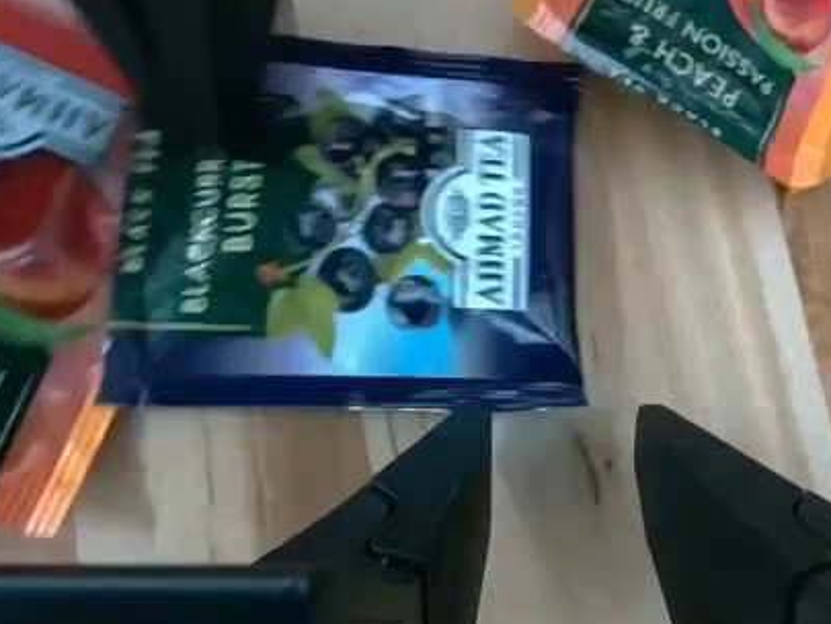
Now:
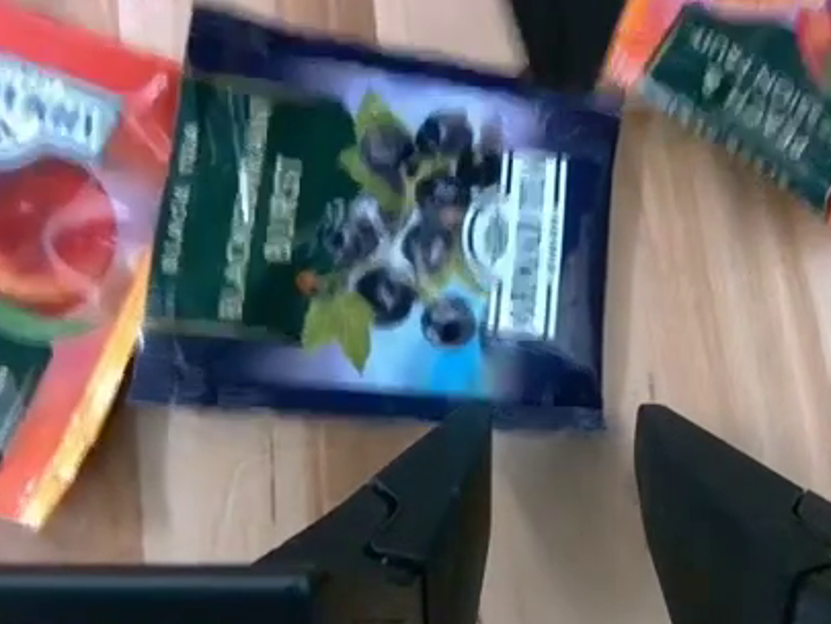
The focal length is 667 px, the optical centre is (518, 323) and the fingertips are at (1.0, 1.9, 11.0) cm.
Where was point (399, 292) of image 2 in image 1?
[361, 276]
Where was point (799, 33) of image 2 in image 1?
out of view
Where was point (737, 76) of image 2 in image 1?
[664, 31]
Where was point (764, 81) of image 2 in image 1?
[690, 35]
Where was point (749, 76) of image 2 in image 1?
[676, 31]
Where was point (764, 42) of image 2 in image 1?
out of view
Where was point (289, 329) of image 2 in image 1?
[252, 321]
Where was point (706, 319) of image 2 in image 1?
[647, 277]
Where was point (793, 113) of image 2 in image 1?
[721, 65]
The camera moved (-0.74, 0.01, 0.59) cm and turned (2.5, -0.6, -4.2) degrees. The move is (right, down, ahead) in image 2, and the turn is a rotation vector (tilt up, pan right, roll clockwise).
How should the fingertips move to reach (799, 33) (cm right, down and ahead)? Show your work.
In image 1: out of view, so can't triangulate
Depth ≈ 13.3 cm
Right of the camera = (x − centre x) × depth ÷ focal length = (799 − 518) × 13.3 ÷ 667 = 5.6 cm
Down from the camera = (y − centre y) × depth ÷ focal length = (33 − 323) × 13.3 ÷ 667 = -5.8 cm
Offset = (right, down, depth) − fingertips = (5.6, -5.8, 13.3) − (1.0, 1.9, 11.0) = (4.6, -7.7, 2.3) cm
Would the fingertips close on that exact spot? no
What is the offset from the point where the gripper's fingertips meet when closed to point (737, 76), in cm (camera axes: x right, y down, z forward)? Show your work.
In image 1: (664, 31)
Lens distortion: small
Corrected for the turn = (664, 31) rotated by (-2.5, 0.6, 4.2) degrees = (688, 76)
Disparity in x = 688 − 737 = -49 px
Pixels from centre = 688 − 518 = 170 px
Depth = (focal length × move right − pixels from centre × move ahead) ÷ disparity = (667 × (-0.74) − 170 × 0.59) ÷ (-49) = (-493.58 − 100.3) ÷ (-49) = -593.88 ÷ (-49) = 12.1 cm
Right of the camera = (x − centre x) × depth ÷ focal length = (737 − 518) × 12.1 ÷ 667 = 4.0 cm
Down from the camera = (y − centre y) × depth ÷ focal length = (76 − 323) × 12.1 ÷ 667 = -4.5 cm
Offset = (right, down, depth) − fingertips = (4.0, -4.5, 12.1) − (1.0, 1.9, 11.0) = (3.0, -6.4, 1.1) cm
Would the fingertips close on that exact spot? no
